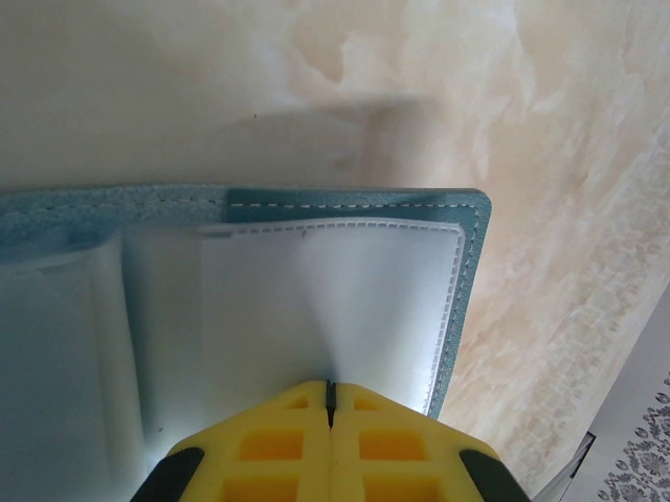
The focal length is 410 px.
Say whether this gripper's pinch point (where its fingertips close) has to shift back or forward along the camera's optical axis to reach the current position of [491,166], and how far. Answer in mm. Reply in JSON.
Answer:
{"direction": "forward", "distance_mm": 38}

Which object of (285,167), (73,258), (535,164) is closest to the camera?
(73,258)

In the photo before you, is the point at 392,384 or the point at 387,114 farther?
the point at 392,384

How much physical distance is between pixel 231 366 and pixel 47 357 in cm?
3.5

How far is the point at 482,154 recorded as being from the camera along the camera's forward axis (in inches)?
4.96

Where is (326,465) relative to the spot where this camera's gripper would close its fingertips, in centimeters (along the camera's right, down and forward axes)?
(-0.1, -0.3, -3.4)

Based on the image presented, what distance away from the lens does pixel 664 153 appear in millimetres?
245

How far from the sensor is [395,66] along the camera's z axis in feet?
0.30

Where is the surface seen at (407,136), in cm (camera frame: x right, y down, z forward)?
(2.0, -2.9, 10.3)

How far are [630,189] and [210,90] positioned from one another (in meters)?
0.26

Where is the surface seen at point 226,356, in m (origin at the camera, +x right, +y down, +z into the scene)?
(-0.021, 0.021, 0.087)

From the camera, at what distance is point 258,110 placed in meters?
0.07

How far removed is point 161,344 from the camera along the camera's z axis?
77 mm

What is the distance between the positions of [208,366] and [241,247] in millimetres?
27

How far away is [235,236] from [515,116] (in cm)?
10.1

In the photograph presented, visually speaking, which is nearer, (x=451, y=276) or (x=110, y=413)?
(x=110, y=413)

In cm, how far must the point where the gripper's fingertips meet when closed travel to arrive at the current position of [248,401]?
1.9

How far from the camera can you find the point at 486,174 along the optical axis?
13.2cm

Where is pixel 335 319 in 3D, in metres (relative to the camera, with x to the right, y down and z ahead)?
(0.002, 0.016, 0.100)

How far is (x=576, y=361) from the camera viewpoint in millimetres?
326

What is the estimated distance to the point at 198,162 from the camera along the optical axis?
7.2 cm

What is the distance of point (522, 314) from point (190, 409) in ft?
0.57

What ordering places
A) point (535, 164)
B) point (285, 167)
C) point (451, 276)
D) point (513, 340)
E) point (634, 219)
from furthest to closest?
point (634, 219), point (513, 340), point (535, 164), point (451, 276), point (285, 167)

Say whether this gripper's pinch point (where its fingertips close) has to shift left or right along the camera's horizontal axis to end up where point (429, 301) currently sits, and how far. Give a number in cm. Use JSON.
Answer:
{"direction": "right", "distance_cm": 2.7}

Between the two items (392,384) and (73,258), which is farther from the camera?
(392,384)

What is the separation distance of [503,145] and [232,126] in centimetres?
9.4

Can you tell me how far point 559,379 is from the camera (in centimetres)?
31.4
